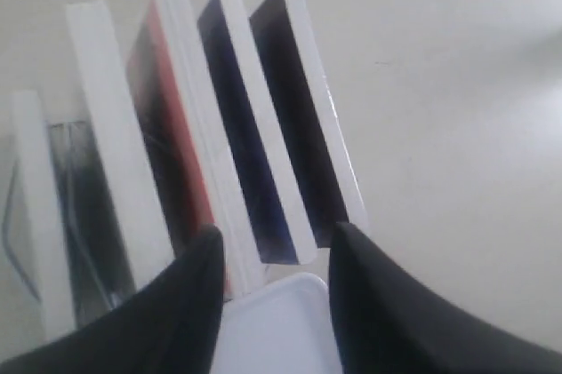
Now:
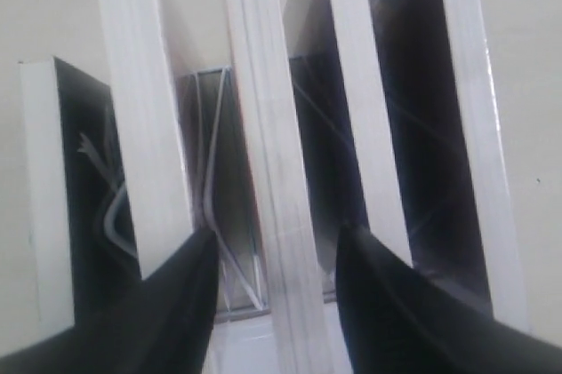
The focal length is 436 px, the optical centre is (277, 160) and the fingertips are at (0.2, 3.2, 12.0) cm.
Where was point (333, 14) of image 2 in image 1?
[234, 53]
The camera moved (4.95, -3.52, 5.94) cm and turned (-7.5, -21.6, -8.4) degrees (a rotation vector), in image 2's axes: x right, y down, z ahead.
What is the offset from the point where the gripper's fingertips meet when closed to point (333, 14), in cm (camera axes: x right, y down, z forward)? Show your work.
In image 1: (234, 53)
Lens distortion: small
With the camera's turn undone = (234, 53) rotated by (7.5, 21.6, 8.4) degrees = (426, -9)
Shift in x = 426 - 333 = 93 px
Pixels from centre = 426 - 277 = 149 px
Depth = (focal length · move right - pixels from centre · move ahead) / shift = (436 · 4.95 - 149 · 5.94) / 93 = (2158.2 - 885.06) / 93 = 1273.14 / 93 = 13.7 cm
Right of the camera = (x - centre x) · depth / focal length = (333 - 277) · 13.7 / 436 = 1.8 cm
Down from the camera = (y - centre y) · depth / focal length = (14 - 160) · 13.7 / 436 = -4.6 cm
From the fingertips = (right, down, depth) - fingertips = (1.8, -4.6, 13.7) - (0.2, 3.2, 12.0) = (1.6, -7.8, 1.7) cm
Between the fingers? no
